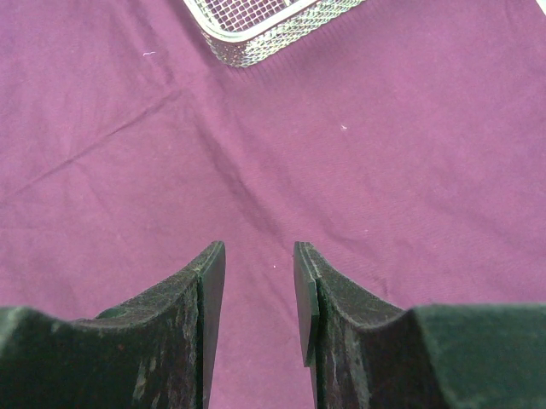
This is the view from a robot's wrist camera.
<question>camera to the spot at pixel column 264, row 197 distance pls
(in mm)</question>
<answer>283</answer>
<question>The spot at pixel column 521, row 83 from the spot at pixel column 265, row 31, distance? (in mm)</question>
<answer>235</answer>
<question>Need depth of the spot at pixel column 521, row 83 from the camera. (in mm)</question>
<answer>292</answer>
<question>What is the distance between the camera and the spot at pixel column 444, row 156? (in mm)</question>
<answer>289</answer>
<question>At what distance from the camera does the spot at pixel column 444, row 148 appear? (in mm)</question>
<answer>289</answer>
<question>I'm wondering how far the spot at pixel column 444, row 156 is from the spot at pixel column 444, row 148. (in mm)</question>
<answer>7</answer>
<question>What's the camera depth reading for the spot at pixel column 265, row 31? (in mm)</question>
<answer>220</answer>
